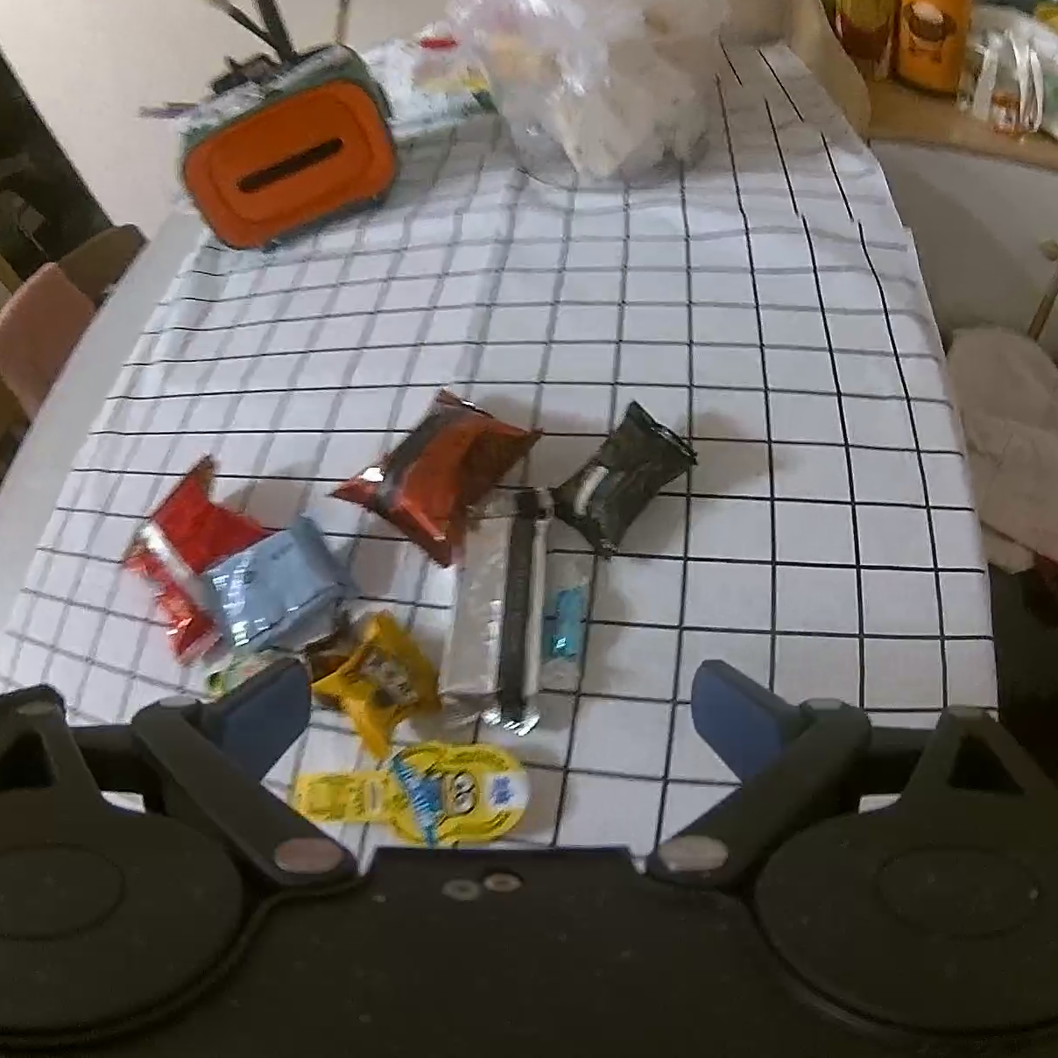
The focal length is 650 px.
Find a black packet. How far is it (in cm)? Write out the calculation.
Location: (603, 498)
Edges: (574, 528), (666, 428)
Span in the image = sqrt((666 - 574)**2 + (528 - 428)**2) = 136 px
True span ~ 7.2 cm
Distance = focal length * true span / span in the image = 650 * 7.2 / 136 = 34.4 cm
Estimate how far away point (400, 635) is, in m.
0.32
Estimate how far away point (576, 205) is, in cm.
49.7
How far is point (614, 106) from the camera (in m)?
0.43
